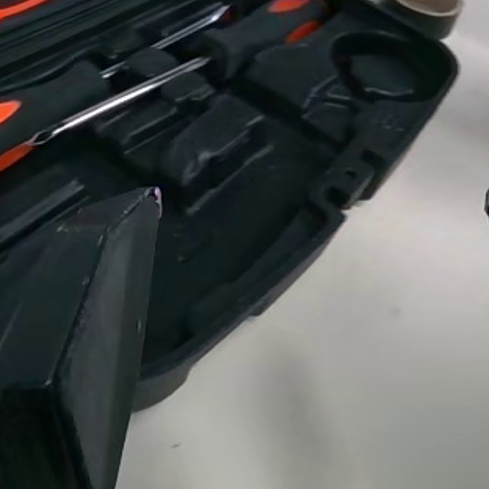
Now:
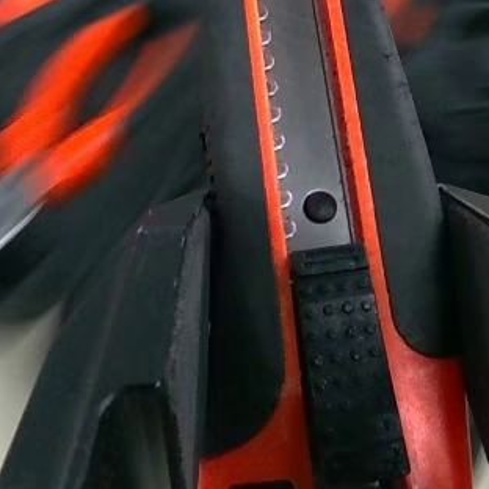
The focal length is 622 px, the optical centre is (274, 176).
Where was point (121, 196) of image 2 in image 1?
out of view
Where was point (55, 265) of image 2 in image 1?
out of view
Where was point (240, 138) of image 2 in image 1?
moved
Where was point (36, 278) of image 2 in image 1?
out of view
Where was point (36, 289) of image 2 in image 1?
out of view
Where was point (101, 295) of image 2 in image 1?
on the gripper
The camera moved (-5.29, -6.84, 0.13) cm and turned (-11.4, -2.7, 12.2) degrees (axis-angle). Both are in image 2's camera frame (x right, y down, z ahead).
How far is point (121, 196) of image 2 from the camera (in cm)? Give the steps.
Match in image 1: out of view, so can't triangulate
Depth ≈ 21.4 cm
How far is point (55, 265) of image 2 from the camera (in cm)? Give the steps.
Match in image 1: out of view, so can't triangulate
Depth ≈ 20.8 cm
